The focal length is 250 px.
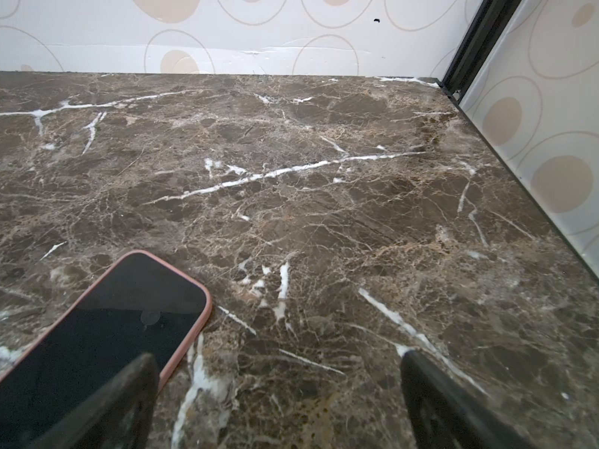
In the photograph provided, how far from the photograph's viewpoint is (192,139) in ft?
0.841

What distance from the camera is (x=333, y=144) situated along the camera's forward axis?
272mm

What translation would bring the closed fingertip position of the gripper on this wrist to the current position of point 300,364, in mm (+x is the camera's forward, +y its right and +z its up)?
(55, 9, -28)

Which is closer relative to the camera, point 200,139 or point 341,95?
point 200,139

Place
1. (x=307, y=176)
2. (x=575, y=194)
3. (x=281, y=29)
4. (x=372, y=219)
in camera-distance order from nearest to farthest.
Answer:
(x=372, y=219), (x=307, y=176), (x=575, y=194), (x=281, y=29)

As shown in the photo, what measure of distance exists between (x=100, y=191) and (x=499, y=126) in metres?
0.480

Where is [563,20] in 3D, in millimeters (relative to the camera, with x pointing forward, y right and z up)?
(291, 280, 205)

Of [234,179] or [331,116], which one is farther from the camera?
[331,116]

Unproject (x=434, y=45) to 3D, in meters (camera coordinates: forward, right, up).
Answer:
(0.386, 0.197, 0.248)

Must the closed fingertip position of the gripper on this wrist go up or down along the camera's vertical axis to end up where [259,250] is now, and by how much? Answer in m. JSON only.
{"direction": "up", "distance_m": 0.031}

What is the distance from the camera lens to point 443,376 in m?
0.082

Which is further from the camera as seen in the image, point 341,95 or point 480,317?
point 341,95

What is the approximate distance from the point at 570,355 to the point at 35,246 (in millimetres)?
370

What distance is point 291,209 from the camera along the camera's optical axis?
0.705ft

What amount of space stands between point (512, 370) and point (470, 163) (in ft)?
0.606

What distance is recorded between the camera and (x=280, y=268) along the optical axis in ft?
0.601

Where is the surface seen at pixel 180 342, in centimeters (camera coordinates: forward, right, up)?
(14.2, -7.0, -6.5)

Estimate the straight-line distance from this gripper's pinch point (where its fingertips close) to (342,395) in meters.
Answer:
0.071

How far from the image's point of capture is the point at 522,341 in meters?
0.173

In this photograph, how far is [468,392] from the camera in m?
0.152

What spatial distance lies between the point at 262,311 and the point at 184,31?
37.8cm

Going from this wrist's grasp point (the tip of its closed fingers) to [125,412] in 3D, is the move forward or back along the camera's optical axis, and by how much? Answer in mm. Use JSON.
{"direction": "back", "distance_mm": 20}

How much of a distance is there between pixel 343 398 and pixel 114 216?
20.7 centimetres

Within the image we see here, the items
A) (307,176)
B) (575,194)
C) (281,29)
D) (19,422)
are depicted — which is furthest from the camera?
(281,29)

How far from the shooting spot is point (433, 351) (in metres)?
0.163

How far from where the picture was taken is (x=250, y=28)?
34.5 centimetres

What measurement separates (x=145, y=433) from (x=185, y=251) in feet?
0.354
